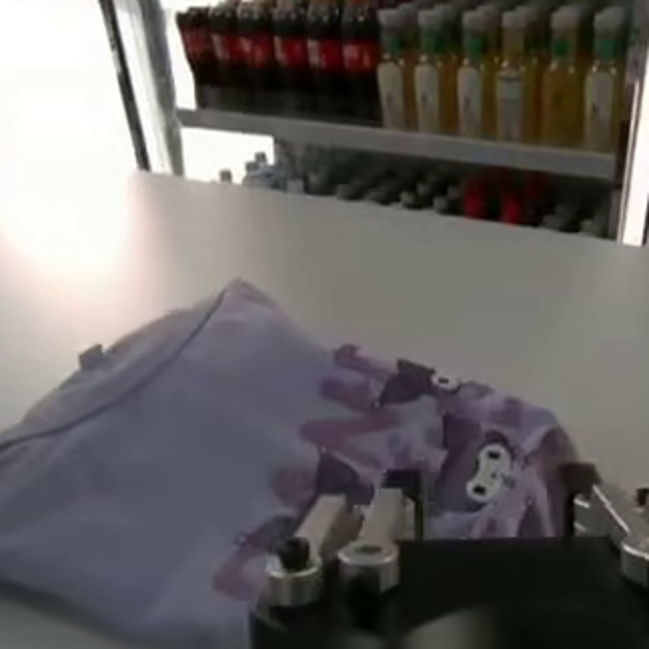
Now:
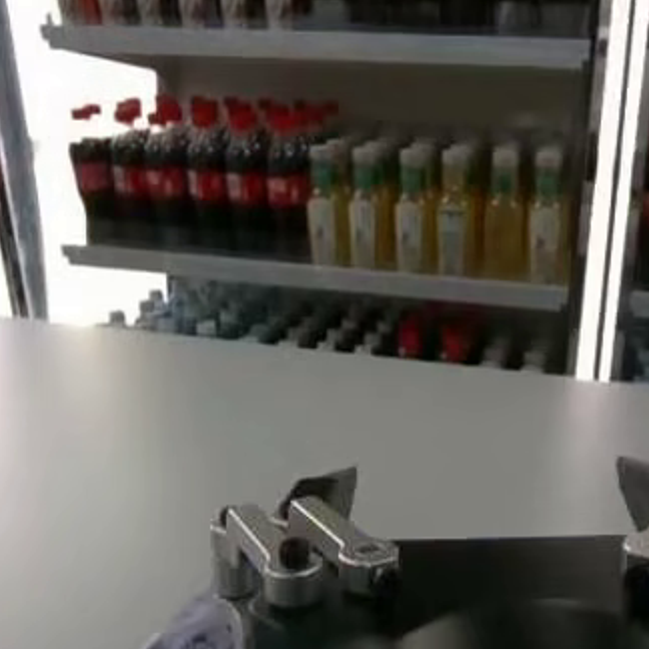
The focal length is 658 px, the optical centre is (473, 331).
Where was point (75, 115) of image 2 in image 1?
out of view
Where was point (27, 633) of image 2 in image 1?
[54, 369]
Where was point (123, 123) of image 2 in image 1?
out of view
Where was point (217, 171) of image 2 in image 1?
[298, 37]
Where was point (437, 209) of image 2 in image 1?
[495, 74]
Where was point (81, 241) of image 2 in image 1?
[191, 105]
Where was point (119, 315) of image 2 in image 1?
[227, 174]
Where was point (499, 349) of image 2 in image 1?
[560, 215]
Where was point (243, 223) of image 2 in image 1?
[323, 88]
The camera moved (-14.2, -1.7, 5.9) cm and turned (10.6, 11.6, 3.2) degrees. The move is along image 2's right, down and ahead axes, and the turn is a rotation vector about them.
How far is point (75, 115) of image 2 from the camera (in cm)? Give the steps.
In image 1: out of view, so can't triangulate
Depth by eye: about 110.1 cm
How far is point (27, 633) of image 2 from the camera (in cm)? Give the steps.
In image 1: (54, 369)
Lens distortion: too large to triangulate
Depth by eye: about 26.4 cm
